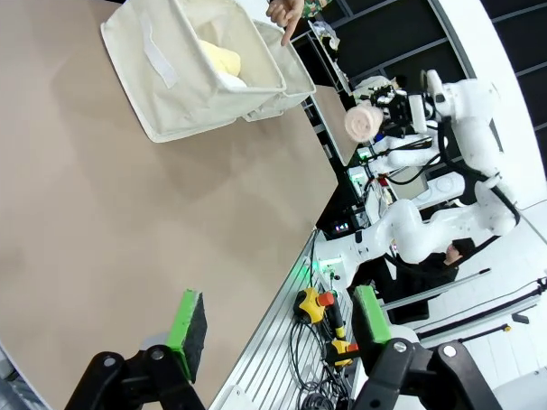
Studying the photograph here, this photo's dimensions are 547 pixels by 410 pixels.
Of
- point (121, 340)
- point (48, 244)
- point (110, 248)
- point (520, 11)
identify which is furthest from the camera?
point (520, 11)

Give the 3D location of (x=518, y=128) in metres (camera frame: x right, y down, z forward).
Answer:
(3.431, -1.091, 3.589)

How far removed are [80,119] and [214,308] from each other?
0.957 ft

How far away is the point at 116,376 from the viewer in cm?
8.3

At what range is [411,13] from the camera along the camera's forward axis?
3.84m

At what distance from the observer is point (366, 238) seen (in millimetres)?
1081

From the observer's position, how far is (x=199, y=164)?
1.663 ft

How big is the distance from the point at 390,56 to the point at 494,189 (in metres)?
4.24

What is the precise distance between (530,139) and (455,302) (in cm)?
261.3

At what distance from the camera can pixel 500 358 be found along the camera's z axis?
216.6 centimetres

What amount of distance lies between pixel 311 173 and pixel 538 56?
4.58 m

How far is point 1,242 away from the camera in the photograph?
0.21 metres

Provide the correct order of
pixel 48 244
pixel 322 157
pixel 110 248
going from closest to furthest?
pixel 48 244 < pixel 110 248 < pixel 322 157

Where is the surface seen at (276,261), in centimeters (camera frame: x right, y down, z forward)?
(0.6, 10.6, 60.9)

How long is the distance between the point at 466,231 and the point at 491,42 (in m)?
4.09

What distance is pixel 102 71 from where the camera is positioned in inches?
14.94

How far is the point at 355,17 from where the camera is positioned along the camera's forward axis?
415.8cm

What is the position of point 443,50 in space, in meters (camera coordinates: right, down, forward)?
(2.418, -2.220, 3.864)

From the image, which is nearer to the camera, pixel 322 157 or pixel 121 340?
pixel 121 340

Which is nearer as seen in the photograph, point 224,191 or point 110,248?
point 110,248

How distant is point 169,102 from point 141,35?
10.6 cm

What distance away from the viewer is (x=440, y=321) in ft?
2.37

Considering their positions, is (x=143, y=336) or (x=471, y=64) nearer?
(x=143, y=336)
